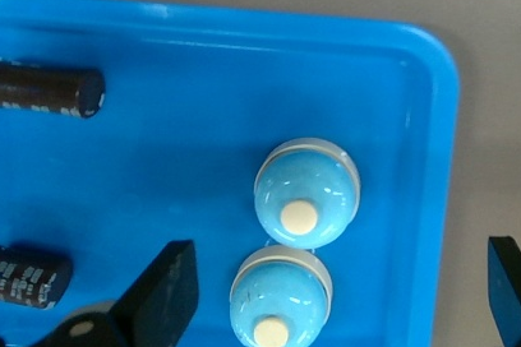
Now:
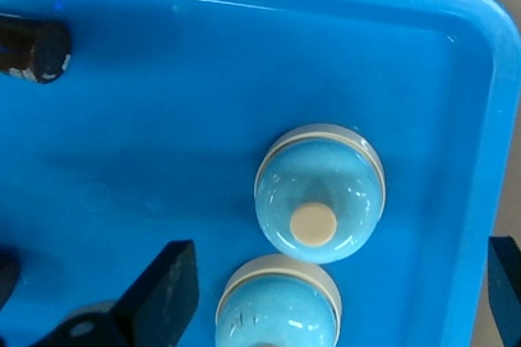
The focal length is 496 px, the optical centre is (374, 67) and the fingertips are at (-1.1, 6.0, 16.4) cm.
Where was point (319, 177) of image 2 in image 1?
[303, 181]
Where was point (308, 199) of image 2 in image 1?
[294, 198]
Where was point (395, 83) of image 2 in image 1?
[362, 101]
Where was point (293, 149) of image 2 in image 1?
[282, 159]
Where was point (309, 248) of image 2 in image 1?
[298, 237]
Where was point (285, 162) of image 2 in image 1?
[276, 170]
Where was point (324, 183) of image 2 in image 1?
[307, 185]
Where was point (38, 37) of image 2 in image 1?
[80, 83]
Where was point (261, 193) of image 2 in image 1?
[258, 195]
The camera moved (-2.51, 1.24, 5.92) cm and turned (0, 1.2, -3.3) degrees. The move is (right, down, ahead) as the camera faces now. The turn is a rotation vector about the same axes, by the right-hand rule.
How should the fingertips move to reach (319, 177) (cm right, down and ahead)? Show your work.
In image 1: (303, 181)
Lens distortion: small
Corrected for the turn = (303, 181) rotated by (0, -1.2, 3.3) degrees = (286, 177)
Parallax in x = 286 - 319 = -33 px
Pixels from centre = 286 - 374 = -88 px
Depth = (focal length · move right - pixels from centre · move ahead) / parallax = (496 · (-2.51) - (-88) · 5.92) / (-33) = (-1244.96 - (-520.96)) / (-33) = -724 / (-33) = 21.9 cm
Right of the camera = (x - centre x) · depth / focal length = (319 - 374) · 21.9 / 496 = -2.4 cm
Down from the camera = (y - centre y) · depth / focal length = (177 - 67) · 21.9 / 496 = 4.9 cm
From the fingertips = (right, down, depth) - fingertips = (-2.4, 4.9, 21.9) - (-1.1, 6.0, 16.4) = (-1.3, -1.1, 5.5) cm
Would closing now pinch that exact spot? no
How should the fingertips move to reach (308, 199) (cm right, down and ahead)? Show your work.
In image 1: (294, 198)
Lens distortion: small
Corrected for the turn = (294, 198) rotated by (0, -1.2, 3.3) degrees = (276, 193)
Parallax in x = 276 - 308 = -32 px
Pixels from centre = 276 - 374 = -98 px
Depth = (focal length · move right - pixels from centre · move ahead) / parallax = (496 · (-2.51) - (-98) · 5.92) / (-32) = (-1244.96 - (-580.16)) / (-32) = -664.8 / (-32) = 20.8 cm
Right of the camera = (x - centre x) · depth / focal length = (308 - 374) · 20.8 / 496 = -2.8 cm
Down from the camera = (y - centre y) · depth / focal length = (199 - 67) · 20.8 / 496 = 5.5 cm
From the fingertips = (right, down, depth) - fingertips = (-2.8, 5.5, 20.8) - (-1.1, 6.0, 16.4) = (-1.7, -0.5, 4.4) cm
Would closing now pinch that exact spot? no
